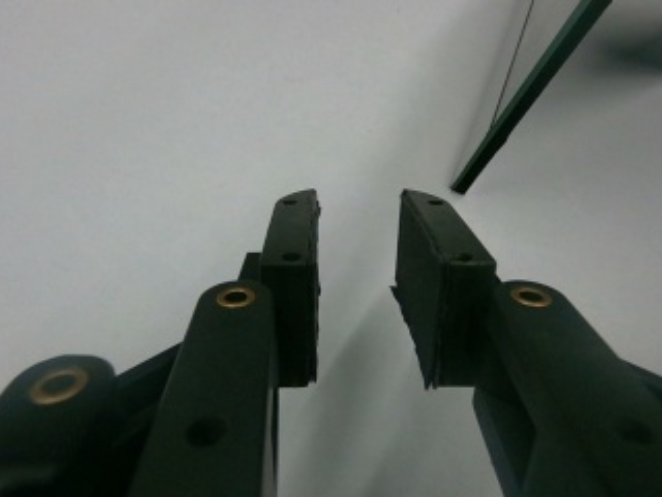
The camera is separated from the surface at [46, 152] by 17.3 centimetres.
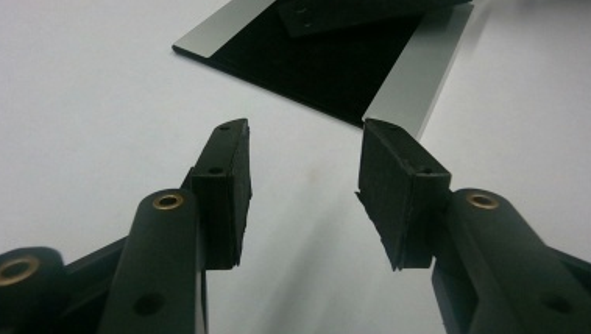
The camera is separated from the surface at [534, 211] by 15.6 centimetres.
